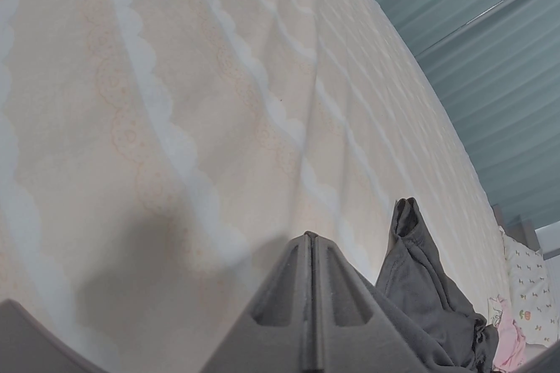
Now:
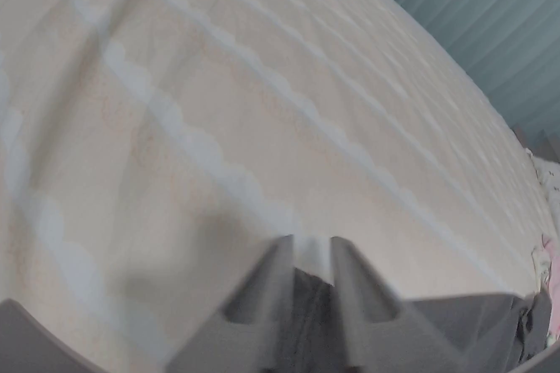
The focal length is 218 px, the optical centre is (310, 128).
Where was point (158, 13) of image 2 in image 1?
[327, 64]
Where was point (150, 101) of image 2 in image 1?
[341, 125]
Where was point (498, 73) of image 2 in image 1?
[490, 156]
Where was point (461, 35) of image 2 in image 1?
[467, 116]
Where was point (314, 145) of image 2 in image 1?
[394, 171]
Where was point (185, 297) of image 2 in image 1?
[362, 225]
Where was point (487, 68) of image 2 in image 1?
[482, 149]
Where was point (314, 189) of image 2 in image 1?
[396, 193]
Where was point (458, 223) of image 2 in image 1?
[447, 244]
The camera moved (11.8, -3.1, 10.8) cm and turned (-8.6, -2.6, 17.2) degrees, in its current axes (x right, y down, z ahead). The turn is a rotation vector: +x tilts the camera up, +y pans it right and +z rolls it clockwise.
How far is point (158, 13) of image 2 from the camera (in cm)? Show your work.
Match in image 1: (327, 64)
Lens distortion: too large to triangulate
Depth ≈ 13.2 cm
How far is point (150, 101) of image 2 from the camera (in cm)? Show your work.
Match in image 1: (341, 125)
Lens distortion: too large to triangulate
Depth ≈ 9.9 cm
